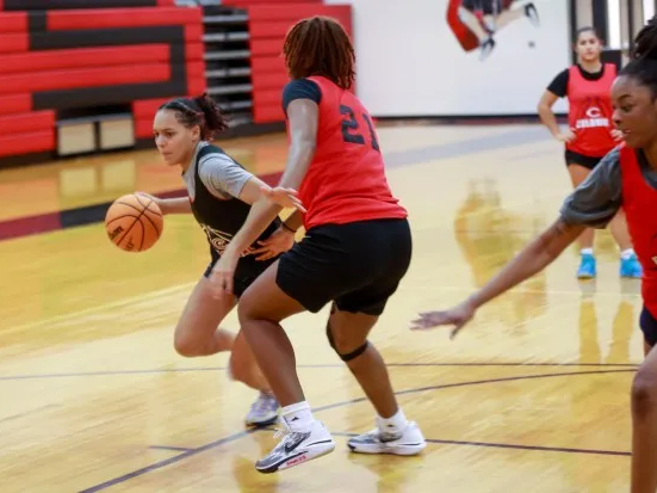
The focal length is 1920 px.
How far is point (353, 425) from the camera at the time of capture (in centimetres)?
818

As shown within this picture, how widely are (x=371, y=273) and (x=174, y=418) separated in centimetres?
198

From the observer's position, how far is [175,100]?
26.8 feet

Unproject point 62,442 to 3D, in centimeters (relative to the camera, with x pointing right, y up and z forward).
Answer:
(-112, -83, 812)

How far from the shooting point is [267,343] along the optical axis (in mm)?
6973

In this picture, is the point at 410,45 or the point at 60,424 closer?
the point at 60,424

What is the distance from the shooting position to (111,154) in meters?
27.5

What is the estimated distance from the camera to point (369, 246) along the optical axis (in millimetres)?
6833

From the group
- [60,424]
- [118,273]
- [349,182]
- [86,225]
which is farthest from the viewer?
[86,225]

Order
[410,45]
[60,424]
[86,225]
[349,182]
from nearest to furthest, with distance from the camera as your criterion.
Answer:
[349,182] → [60,424] → [86,225] → [410,45]

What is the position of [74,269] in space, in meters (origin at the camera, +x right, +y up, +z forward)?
(-1.91, -0.17, 14.46)

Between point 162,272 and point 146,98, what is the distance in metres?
14.5

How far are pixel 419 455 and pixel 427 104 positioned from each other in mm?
26008

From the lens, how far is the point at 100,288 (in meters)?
13.3

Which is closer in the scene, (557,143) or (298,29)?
(298,29)

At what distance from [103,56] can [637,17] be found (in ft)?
27.8

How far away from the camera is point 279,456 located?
269 inches

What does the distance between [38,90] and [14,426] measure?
17.9 m

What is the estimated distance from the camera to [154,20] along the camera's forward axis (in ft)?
93.7

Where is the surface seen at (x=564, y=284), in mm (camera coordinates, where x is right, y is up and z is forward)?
(1564, -253, 12752)

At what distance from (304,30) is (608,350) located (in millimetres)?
3509

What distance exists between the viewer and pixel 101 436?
8.21 m

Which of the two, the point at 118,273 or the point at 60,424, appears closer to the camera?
the point at 60,424
